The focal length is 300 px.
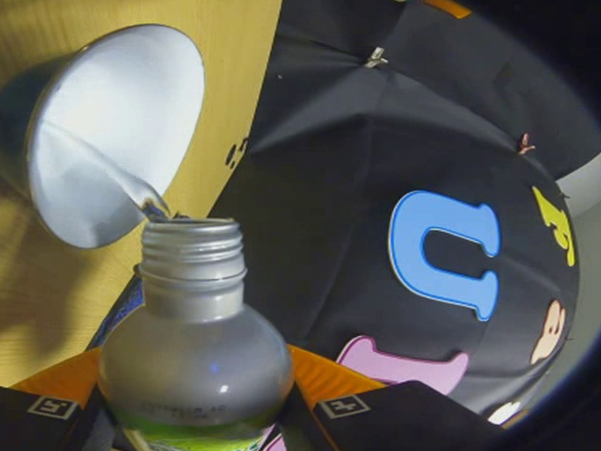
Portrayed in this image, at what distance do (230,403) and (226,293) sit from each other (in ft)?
0.129

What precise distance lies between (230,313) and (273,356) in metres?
0.023

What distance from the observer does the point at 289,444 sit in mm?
86

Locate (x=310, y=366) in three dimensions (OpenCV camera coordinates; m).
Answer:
(0.009, 0.065, 0.113)

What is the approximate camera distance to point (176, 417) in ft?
0.217

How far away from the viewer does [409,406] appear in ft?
0.253

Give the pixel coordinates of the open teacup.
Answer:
(104, 134)

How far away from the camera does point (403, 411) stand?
75mm

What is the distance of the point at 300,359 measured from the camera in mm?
119

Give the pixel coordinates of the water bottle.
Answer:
(195, 356)

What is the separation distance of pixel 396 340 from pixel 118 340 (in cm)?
53.6

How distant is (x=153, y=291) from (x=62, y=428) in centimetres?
5.6

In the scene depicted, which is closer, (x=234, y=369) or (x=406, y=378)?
(x=234, y=369)

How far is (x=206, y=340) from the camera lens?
0.256 feet

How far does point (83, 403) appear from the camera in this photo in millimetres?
59

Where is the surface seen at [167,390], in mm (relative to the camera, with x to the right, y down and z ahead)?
(-34, 54, 67)

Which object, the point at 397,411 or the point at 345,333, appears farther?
the point at 345,333

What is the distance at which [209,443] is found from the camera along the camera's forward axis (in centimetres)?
7.2
